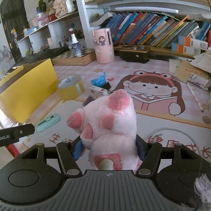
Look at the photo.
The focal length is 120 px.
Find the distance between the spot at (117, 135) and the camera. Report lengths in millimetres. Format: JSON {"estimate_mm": 107}
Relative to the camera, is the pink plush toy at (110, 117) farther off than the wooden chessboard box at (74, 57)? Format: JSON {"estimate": false}
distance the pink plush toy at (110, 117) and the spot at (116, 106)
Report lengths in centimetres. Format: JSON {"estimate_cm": 1.2}
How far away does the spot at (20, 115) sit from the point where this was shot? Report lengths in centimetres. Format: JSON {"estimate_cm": 29.7}
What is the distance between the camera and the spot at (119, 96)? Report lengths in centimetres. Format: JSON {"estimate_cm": 11.2}
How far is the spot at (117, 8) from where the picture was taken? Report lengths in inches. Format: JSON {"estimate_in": 17.8}
